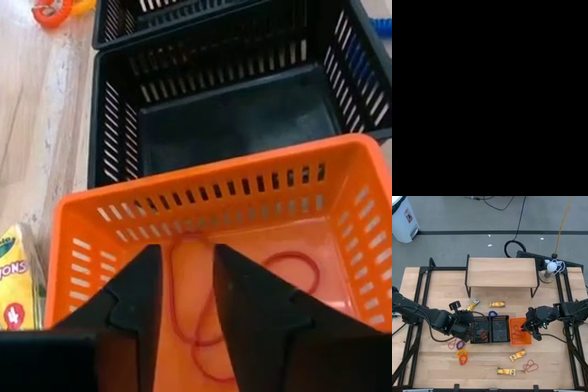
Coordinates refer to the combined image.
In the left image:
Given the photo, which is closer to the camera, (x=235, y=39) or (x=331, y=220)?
(x=331, y=220)

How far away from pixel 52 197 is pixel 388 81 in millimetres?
218

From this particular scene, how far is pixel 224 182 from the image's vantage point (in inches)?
6.86

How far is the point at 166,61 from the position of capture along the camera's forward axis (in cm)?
24.2

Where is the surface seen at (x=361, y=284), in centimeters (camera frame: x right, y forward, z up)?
(7.6, 17.3, -4.1)

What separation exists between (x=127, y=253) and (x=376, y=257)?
132 millimetres

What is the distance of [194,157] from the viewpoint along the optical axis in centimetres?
23.9

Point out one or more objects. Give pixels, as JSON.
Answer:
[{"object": "red rubber band", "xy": [210, 316]}]

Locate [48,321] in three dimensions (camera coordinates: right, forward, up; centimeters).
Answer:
(-6.6, 15.0, -5.6)

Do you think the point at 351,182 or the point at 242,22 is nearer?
the point at 351,182

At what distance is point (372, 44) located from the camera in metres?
0.182

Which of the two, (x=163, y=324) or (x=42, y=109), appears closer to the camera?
(x=163, y=324)

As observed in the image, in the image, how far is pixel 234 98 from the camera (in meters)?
0.254

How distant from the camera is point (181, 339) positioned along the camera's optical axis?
0.619 ft

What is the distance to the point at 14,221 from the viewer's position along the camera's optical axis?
253mm

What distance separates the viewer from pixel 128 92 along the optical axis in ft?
0.834

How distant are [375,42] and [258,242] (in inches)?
4.52

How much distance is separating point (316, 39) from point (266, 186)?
12.2 cm
